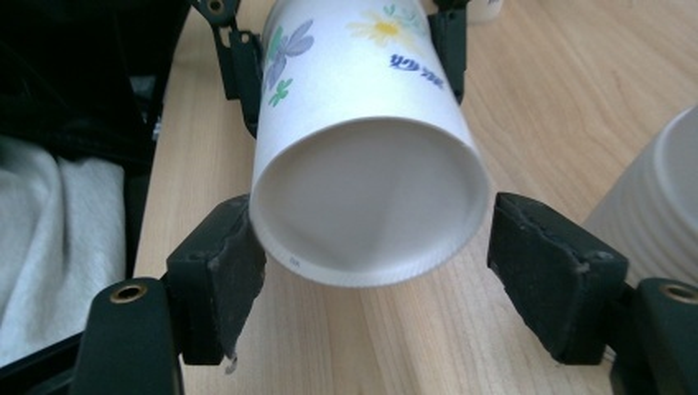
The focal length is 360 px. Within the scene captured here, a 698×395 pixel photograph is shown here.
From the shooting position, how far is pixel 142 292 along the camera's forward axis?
0.065m

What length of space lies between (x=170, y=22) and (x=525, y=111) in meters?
0.332

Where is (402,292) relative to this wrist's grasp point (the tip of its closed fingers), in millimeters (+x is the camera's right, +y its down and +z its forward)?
(20, 45, 80)

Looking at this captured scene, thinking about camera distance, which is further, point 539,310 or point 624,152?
point 624,152

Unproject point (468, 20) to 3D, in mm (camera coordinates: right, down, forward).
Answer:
(106, -156, 315)

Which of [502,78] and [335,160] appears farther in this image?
[502,78]

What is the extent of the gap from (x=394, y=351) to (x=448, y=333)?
2.8cm

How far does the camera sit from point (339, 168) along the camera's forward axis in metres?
0.069

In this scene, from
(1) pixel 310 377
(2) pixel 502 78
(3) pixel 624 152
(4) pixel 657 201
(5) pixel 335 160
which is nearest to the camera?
(5) pixel 335 160

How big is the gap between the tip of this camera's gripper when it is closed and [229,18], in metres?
0.083

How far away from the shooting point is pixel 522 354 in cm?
16.8

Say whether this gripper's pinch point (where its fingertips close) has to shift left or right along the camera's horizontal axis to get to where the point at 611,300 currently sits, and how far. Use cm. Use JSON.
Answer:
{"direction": "right", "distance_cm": 3.9}

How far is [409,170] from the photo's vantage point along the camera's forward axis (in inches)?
2.72

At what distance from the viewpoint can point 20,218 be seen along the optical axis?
24.1 cm

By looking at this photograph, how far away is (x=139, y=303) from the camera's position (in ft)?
0.205

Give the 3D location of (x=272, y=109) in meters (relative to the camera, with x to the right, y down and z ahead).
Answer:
(-0.019, -0.022, 0.091)

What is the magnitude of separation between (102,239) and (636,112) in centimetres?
37.1

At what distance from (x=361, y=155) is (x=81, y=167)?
1.047 ft

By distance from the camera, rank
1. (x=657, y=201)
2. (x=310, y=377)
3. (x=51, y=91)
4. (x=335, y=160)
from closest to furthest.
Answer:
(x=335, y=160)
(x=657, y=201)
(x=310, y=377)
(x=51, y=91)

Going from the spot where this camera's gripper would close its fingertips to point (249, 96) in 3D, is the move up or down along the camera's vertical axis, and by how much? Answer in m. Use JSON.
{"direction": "up", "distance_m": 0.041}

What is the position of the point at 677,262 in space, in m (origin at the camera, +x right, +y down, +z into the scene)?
(0.096, 0.019, 0.104)

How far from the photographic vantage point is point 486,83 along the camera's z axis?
0.892 feet

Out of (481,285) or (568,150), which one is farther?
(568,150)

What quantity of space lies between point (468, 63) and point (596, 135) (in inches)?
4.31

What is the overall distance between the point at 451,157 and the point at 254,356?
0.534 ft

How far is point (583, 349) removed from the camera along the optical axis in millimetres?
69

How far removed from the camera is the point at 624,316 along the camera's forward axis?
6.2 cm
